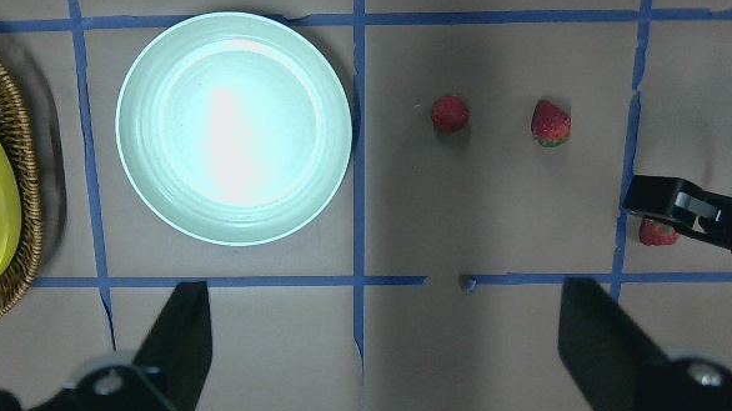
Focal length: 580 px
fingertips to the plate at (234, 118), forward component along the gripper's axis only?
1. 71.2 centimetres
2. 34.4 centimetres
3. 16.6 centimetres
2. 34.4 centimetres
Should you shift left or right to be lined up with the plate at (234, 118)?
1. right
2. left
2. left
